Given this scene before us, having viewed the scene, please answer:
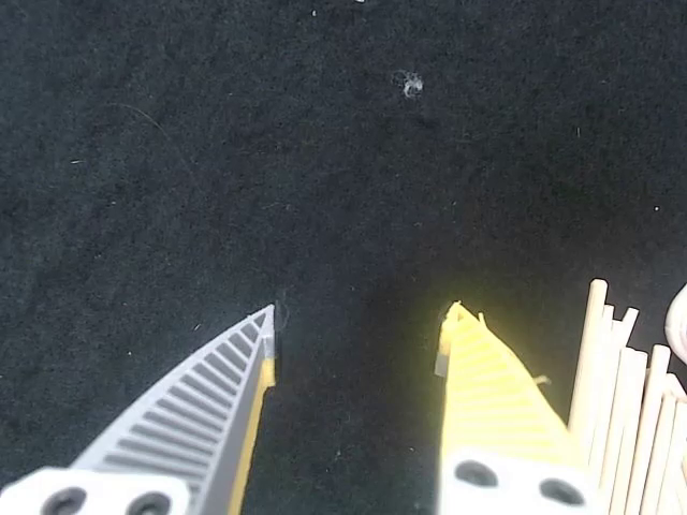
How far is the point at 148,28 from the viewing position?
0.568 feet

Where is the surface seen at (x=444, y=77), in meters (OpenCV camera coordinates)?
(0.042, -0.065, 0.183)

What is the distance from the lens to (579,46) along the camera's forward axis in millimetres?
186

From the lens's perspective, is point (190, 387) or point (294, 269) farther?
point (294, 269)

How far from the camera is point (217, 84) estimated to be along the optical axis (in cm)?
17.7

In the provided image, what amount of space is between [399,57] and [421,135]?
0.030 meters

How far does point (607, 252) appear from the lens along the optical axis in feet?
0.638

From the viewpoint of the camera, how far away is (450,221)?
18.8cm

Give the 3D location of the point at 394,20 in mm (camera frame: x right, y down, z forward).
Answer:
(23, -85, 180)

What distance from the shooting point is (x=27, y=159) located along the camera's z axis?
174 millimetres

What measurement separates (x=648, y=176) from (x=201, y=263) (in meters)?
0.177

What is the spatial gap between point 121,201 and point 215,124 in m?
0.044

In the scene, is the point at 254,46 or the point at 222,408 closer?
the point at 222,408

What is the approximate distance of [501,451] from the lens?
83 millimetres

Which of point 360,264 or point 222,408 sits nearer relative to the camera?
point 222,408

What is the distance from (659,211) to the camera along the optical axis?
195 millimetres

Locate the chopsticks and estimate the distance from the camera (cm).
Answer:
[623,397], 19.8 cm

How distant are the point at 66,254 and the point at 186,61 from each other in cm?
8.2
